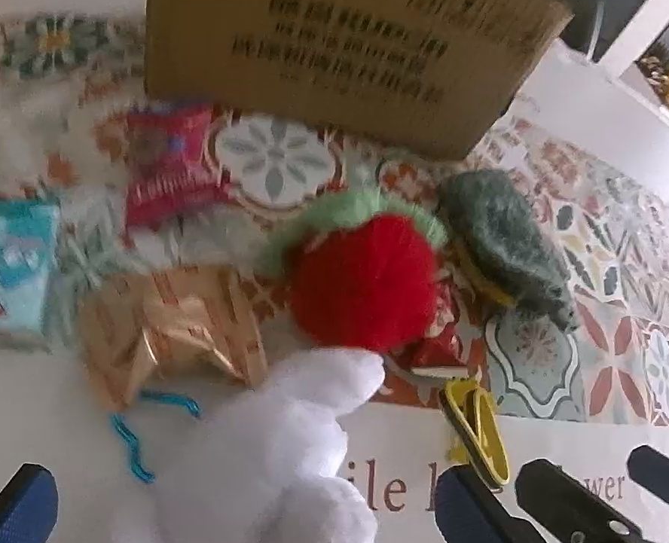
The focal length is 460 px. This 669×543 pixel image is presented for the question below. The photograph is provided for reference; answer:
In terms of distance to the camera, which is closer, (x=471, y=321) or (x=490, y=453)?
(x=490, y=453)

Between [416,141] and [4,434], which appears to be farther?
[416,141]

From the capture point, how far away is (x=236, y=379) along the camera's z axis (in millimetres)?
197

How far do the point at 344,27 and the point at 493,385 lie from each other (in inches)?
8.83

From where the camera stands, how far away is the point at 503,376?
0.888 ft

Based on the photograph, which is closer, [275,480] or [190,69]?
[275,480]

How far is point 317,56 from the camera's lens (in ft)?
0.846

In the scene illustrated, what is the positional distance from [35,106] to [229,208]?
0.161 m

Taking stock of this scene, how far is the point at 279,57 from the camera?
0.847 feet

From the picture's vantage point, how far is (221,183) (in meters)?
0.241

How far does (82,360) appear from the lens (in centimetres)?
19.3

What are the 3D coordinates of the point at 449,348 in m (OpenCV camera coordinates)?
(0.063, 0.040, 0.243)

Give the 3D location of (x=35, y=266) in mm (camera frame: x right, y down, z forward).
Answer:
(-135, -6, 180)

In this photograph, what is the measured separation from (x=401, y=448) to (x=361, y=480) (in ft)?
0.092

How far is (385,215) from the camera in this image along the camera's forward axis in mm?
213

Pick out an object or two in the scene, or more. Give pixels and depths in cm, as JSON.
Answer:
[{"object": "white plush", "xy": [259, 504], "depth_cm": 14.3}, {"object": "blue clip", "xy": [134, 442], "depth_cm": 18.2}]

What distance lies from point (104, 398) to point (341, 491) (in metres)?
0.104

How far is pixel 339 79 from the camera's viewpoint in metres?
0.275
